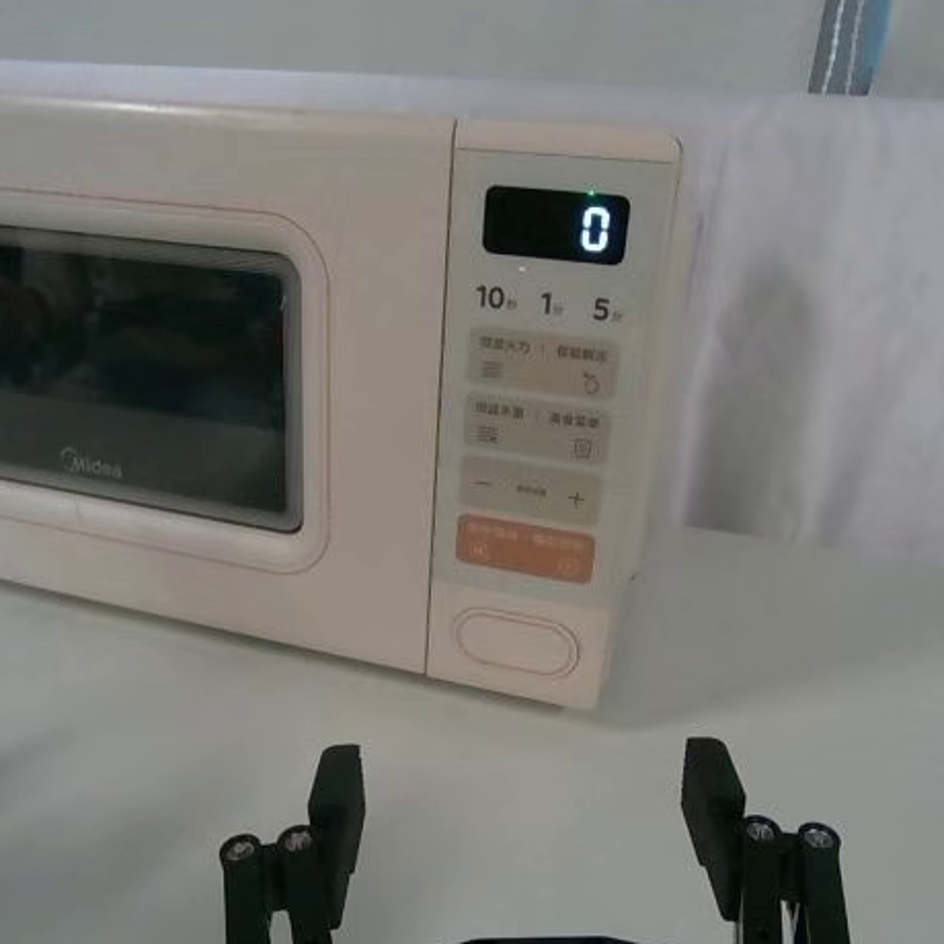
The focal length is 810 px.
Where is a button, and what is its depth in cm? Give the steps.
Location: (516, 639)
Edges: (454, 630), (576, 655)
Span in the image = sqrt((576 - 454)^2 + (655 - 630)^2) = 125 px
Physical span: about 5.6 cm
Distance = focal length * physical span / span in the image = 810 * 5.6 / 125 = 36.3 cm
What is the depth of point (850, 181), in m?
0.57
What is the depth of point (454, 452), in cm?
33.3
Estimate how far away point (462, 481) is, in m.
0.34
